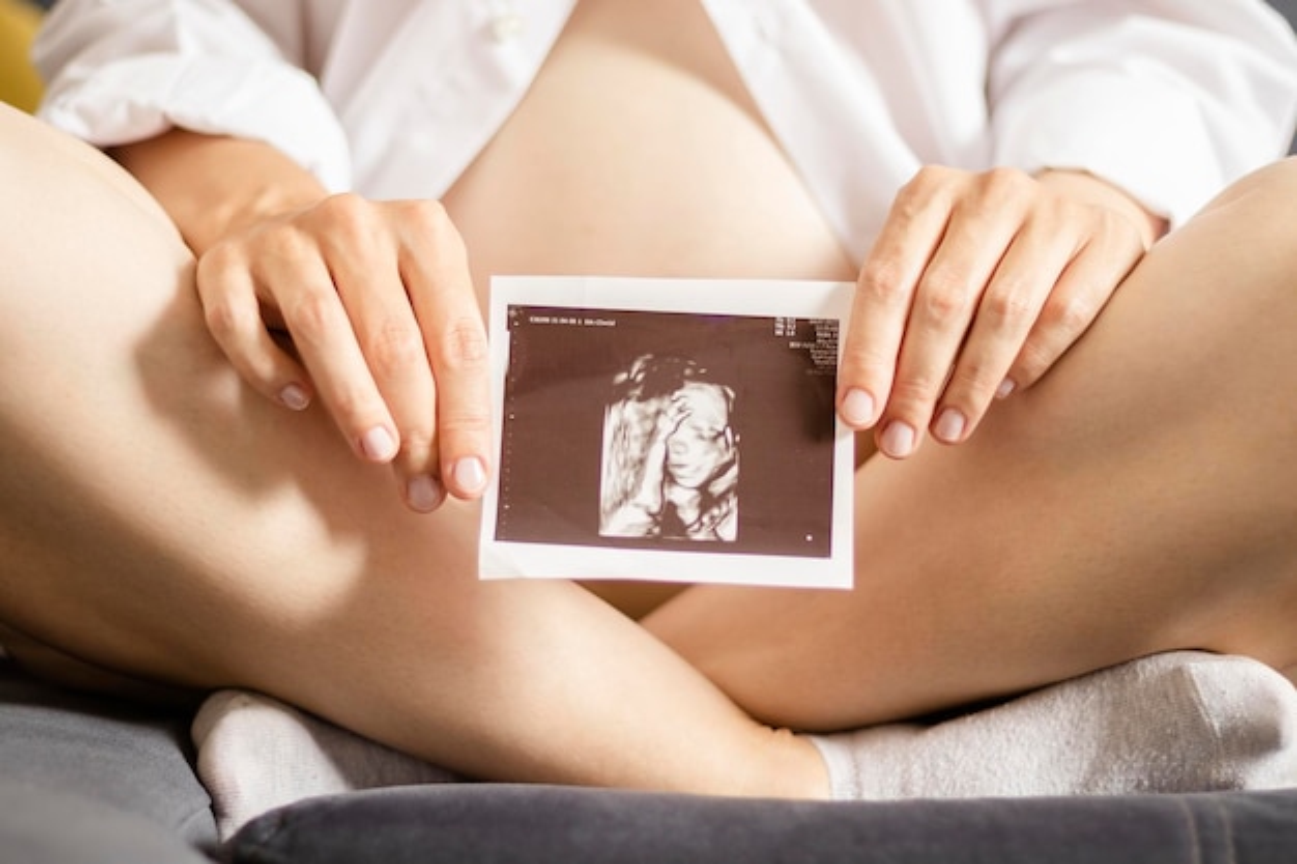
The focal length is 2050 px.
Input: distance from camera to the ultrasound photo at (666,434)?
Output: approximately 632 millimeters
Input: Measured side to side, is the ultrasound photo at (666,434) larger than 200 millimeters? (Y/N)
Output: N
